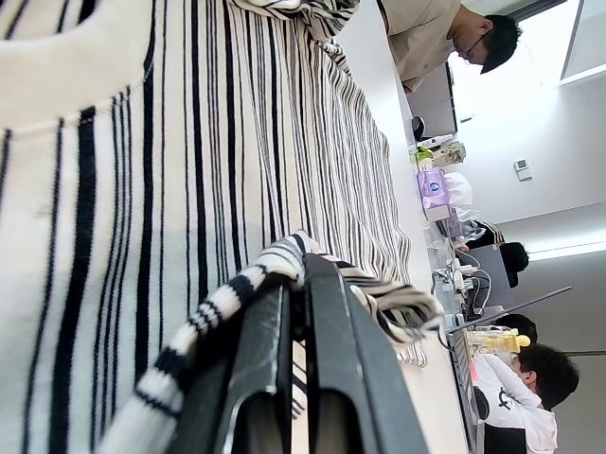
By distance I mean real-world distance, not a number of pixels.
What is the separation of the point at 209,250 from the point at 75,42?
0.075m

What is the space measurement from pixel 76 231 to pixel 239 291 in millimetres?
46

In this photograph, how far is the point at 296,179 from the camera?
181mm

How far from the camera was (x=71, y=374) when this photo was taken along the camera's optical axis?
6.9 cm

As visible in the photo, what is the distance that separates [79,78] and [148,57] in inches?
1.25

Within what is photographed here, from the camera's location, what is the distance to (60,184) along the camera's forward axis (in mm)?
74

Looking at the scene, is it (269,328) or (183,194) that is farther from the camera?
(183,194)

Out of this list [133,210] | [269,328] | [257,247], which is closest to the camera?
[269,328]

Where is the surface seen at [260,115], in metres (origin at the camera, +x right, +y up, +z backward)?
(-0.022, 0.071, -0.159)

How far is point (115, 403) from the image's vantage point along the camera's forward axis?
0.075 meters

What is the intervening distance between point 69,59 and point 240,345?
0.310 feet

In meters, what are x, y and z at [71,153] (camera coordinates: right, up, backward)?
(-0.062, 0.025, -0.078)

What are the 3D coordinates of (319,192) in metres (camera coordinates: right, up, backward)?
(0.013, 0.037, -0.204)

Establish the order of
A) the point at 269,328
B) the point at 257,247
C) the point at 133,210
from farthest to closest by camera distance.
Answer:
the point at 257,247 > the point at 133,210 > the point at 269,328

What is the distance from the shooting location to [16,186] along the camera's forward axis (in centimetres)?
6.7

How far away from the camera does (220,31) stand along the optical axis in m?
0.144

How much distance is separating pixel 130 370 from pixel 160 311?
1.8cm

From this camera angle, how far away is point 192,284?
0.101 m

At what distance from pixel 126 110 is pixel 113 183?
0.027m

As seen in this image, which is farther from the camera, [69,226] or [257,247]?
[257,247]

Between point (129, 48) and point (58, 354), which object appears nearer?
point (58, 354)

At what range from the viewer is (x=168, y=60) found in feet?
0.373

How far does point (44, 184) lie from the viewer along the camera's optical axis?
7.2cm
